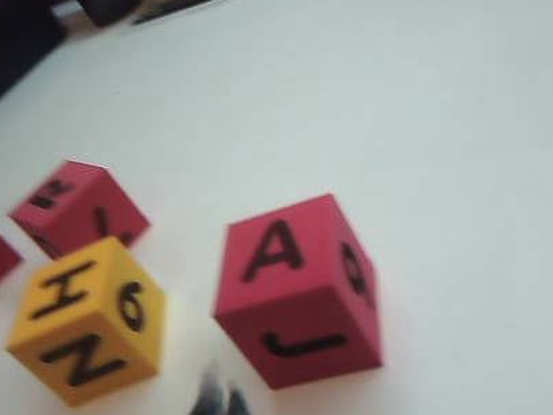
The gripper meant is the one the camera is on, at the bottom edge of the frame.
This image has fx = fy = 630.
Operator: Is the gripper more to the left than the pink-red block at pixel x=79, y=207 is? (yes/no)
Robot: no
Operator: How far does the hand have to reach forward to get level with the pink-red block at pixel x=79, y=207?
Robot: about 23.6 centimeters
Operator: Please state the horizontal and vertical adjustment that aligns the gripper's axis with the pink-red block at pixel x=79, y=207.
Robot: left by 11.5 centimeters; down by 13.5 centimeters
